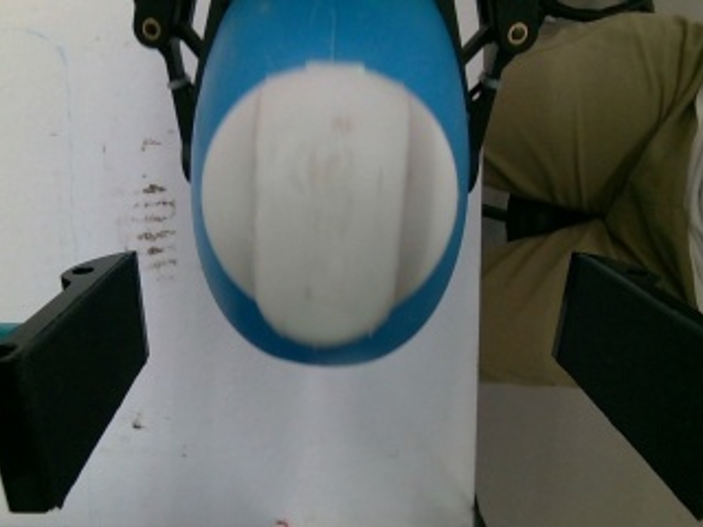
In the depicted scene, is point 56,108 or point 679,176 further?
point 679,176

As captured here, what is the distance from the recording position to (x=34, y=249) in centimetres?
33.6

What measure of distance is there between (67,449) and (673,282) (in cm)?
51.6

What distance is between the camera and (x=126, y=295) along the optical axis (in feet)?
0.308

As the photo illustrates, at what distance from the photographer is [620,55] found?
460mm

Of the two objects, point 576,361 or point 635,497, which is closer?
point 576,361

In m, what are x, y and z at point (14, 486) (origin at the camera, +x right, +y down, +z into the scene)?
(-0.050, 0.033, 0.065)

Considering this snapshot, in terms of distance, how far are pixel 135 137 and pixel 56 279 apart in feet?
0.403

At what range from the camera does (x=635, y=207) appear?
1.572 ft

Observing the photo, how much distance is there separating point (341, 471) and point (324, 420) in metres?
0.042

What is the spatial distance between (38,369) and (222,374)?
0.300m

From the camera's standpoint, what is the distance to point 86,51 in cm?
33.0

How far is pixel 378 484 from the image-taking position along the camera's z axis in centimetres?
36.5

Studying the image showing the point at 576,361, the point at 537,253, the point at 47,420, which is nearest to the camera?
the point at 47,420

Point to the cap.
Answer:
(330, 203)

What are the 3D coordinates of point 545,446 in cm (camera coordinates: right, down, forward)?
(40.8, 38.8, 104.6)

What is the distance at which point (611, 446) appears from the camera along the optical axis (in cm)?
105.6

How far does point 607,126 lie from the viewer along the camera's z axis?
1.546 ft
